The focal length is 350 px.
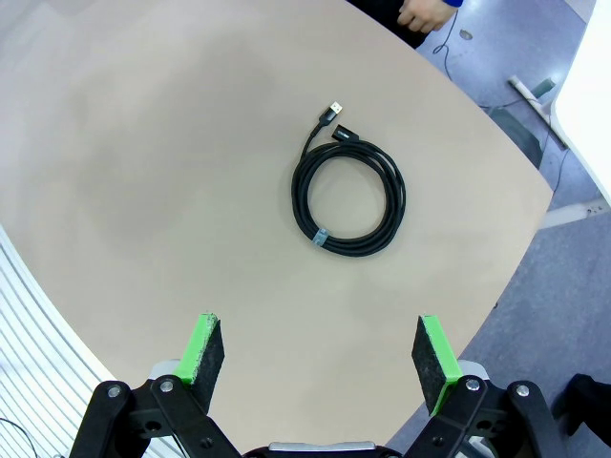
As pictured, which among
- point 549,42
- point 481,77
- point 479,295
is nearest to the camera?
point 479,295

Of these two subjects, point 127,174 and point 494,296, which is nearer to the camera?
point 127,174

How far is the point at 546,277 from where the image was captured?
54.46 inches

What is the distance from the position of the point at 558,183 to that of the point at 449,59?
33.61 inches

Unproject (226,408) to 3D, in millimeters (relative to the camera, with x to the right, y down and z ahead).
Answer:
(-91, 198, 358)

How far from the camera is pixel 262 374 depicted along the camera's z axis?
1.210 feet

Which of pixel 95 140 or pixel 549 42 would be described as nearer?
pixel 95 140

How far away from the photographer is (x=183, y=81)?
1.342 feet

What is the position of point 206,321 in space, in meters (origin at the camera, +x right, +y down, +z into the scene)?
(-0.038, 0.032, 0.126)

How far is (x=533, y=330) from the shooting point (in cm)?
133.9

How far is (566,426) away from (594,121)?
170.5cm

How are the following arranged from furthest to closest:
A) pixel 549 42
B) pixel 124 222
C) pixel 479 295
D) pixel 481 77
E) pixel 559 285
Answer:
pixel 549 42
pixel 481 77
pixel 559 285
pixel 479 295
pixel 124 222

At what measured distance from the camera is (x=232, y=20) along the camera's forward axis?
0.430m

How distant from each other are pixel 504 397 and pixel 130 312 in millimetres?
385

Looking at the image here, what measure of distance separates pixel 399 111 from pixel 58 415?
2.009 feet

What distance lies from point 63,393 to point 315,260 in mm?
370

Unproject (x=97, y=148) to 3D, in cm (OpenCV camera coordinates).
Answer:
(-26.9, -11.3, 38.6)

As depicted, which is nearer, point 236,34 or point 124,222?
point 124,222

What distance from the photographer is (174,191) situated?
0.388m

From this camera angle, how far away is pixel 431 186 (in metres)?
0.421

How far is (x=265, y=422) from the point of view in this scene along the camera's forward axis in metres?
0.361

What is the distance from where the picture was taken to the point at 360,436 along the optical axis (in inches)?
14.47

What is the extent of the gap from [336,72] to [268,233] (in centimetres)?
23.6
